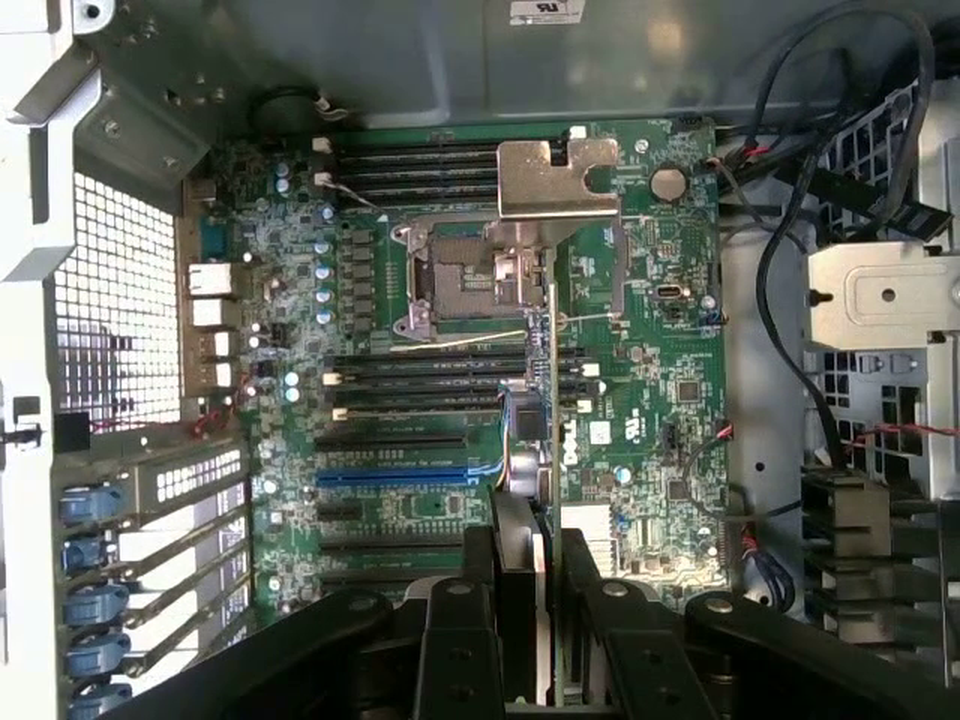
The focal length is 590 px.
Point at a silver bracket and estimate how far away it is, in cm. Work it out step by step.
Pixel: (885, 296)
Endpoints: (883, 242), (883, 347)
Apparent size = 347 − 242 = 105 px
Actual size ≈ 4.6 cm
Distance = focal length × actual size ÷ apparent size = 590 × 4.6 ÷ 105 = 25.8 cm
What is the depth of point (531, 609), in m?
0.123
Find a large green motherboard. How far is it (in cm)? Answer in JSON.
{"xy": [332, 273], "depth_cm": 34.7}
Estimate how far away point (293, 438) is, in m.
0.352
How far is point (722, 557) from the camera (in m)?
0.342
